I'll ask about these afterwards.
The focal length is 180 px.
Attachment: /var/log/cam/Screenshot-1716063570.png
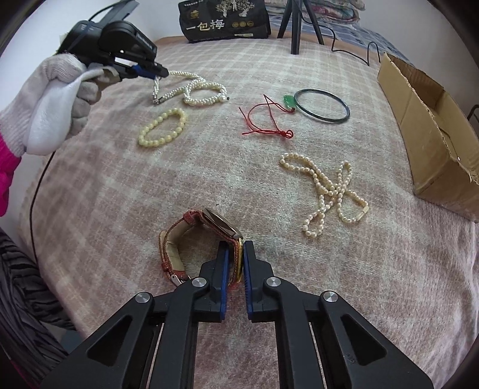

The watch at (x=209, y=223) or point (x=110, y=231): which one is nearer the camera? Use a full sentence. The nearer to the camera, of the watch at (x=209, y=223) and point (x=110, y=231), is the watch at (x=209, y=223).
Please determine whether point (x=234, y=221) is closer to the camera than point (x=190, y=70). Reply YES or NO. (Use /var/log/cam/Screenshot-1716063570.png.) YES
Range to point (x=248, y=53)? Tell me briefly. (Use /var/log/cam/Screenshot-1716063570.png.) The camera sees point (x=248, y=53) at a depth of 27.4 centimeters.
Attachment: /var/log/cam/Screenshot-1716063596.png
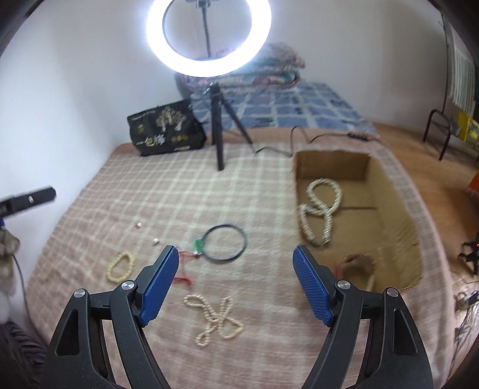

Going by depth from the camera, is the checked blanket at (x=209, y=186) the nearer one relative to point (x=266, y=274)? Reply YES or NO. NO
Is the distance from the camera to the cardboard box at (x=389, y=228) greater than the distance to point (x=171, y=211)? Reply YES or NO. NO
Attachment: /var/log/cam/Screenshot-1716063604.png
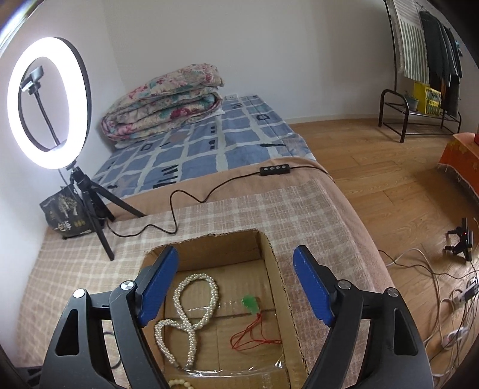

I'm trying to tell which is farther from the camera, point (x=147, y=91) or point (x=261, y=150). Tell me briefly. For point (x=147, y=91) versus point (x=261, y=150), the deeper object is point (x=147, y=91).
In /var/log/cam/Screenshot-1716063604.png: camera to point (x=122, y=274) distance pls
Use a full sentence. The distance between the camera and point (x=122, y=274) comes out to 27.9 centimeters.
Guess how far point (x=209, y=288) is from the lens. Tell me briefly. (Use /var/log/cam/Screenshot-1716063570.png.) The distance from the camera to point (x=209, y=288) is 7.6 centimeters.
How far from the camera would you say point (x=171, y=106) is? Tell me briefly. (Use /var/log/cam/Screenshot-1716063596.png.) Point (x=171, y=106) is at a depth of 43.5 centimeters.
